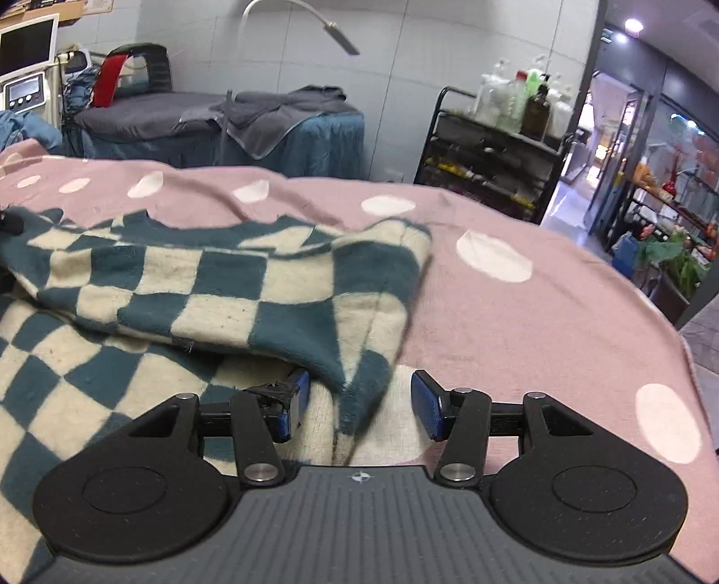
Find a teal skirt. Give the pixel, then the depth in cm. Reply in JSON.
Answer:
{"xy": [326, 145], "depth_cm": 95.9}

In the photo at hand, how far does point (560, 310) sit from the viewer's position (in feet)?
0.729

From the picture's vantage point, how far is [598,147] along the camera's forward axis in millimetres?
3136

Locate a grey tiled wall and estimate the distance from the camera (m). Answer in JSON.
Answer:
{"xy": [405, 68], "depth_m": 1.106}

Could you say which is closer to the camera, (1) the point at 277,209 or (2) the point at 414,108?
(1) the point at 277,209

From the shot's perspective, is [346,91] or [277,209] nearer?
[277,209]

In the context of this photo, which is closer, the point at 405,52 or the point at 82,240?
the point at 82,240

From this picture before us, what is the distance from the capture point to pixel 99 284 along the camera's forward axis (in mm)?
207

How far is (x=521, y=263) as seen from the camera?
266 mm

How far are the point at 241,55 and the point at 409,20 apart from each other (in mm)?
917

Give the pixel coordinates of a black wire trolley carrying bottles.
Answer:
(494, 148)

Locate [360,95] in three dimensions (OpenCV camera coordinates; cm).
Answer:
(-1.1, -83.3, 124.7)

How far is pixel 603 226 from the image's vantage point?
10.918ft

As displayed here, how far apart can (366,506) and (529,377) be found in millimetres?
153

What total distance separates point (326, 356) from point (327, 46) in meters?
1.516

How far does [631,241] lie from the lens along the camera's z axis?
253.7cm

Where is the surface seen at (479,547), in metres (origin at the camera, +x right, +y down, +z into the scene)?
(0.017, 0.038, 0.037)

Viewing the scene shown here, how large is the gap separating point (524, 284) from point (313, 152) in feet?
2.788

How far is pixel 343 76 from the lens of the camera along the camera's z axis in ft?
4.025

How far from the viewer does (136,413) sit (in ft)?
0.475
